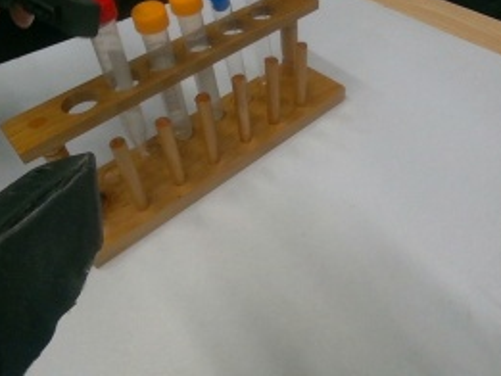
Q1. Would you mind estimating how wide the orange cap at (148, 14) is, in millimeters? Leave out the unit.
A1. 20

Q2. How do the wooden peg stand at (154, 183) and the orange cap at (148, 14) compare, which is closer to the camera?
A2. orange cap

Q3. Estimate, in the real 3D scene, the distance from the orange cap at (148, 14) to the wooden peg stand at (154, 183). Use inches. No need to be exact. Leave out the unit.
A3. 5

